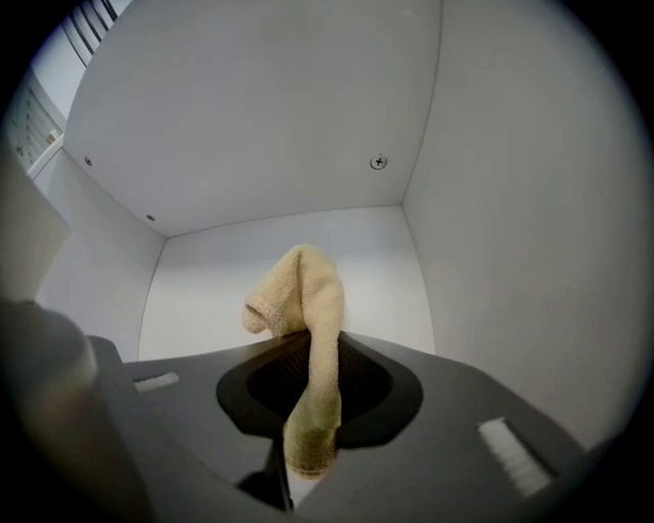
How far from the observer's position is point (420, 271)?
12.7 centimetres

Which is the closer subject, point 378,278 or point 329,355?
point 329,355

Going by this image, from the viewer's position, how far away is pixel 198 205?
0.146 meters

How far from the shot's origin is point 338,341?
0.095 m

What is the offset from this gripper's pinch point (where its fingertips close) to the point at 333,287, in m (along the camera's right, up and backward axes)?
(0.012, 0.033, -0.002)

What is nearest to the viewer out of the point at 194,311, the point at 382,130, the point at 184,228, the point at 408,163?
the point at 382,130

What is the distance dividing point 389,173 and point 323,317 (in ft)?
0.423

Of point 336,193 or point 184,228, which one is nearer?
point 336,193

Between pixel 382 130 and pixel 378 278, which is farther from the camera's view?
pixel 378 278

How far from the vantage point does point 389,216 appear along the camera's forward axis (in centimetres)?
15.2

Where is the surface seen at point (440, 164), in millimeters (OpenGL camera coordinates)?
(77, 64, -81)

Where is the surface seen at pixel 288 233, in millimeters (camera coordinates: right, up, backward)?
(-41, 28, -161)

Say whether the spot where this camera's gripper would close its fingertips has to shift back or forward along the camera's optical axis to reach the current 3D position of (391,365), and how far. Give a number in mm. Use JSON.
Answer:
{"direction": "back", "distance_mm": 51}

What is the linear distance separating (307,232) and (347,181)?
64mm

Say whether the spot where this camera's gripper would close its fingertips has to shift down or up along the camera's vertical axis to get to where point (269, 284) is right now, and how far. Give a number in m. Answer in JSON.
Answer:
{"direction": "up", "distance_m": 0.036}

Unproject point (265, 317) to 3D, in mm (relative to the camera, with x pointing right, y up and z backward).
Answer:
(-41, -38, -96)

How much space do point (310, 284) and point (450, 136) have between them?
132mm

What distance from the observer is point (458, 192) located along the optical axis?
0.235ft

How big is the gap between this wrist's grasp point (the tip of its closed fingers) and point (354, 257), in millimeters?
72

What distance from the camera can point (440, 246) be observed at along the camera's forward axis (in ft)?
0.325

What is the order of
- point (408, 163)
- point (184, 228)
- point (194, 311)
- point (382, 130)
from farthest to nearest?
point (184, 228) → point (194, 311) → point (408, 163) → point (382, 130)

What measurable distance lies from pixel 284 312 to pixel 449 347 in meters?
0.121

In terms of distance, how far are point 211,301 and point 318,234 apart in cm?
13.8

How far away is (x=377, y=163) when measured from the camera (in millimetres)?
112

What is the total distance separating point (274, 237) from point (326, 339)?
117 millimetres

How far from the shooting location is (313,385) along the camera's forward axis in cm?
8.8

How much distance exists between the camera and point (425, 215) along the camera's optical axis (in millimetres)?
114
